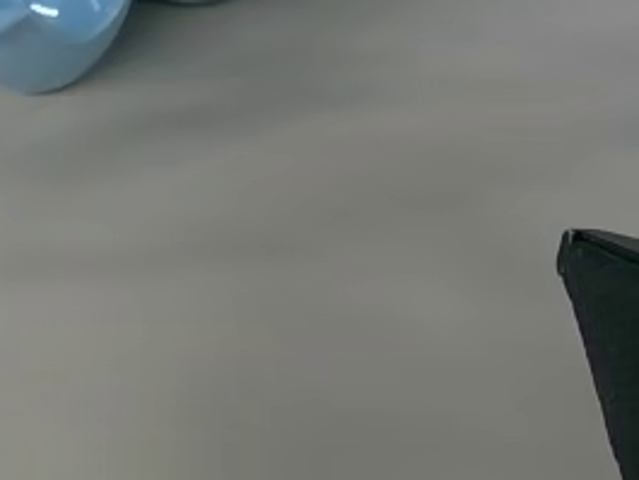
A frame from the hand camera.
The distance from the surface at x=100, y=1 to the surface at x=591, y=319 is 14.0 cm.
The photo places the surface at x=165, y=54 at a depth of 22.2 cm.
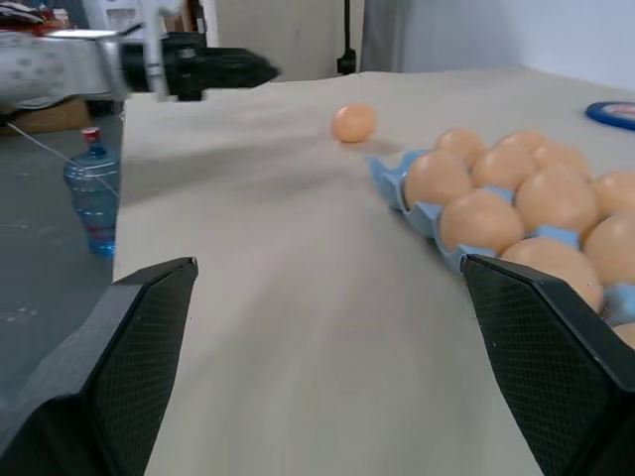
The distance from the surface at x=565, y=456 to the surface at x=369, y=115 is 38.2 cm.
The photo places the surface at x=354, y=308 at a depth of 20.8 cm.
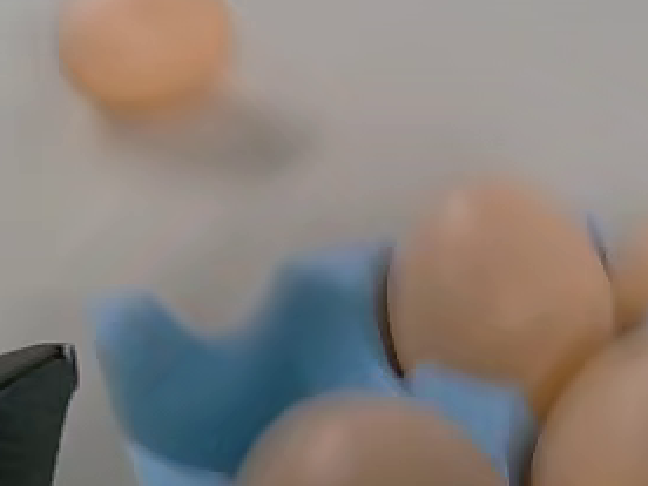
The distance from the surface at x=81, y=102 to the surface at x=628, y=280 is 18.5 cm.
The photo places the surface at x=510, y=224 at a depth of 18.2 cm.
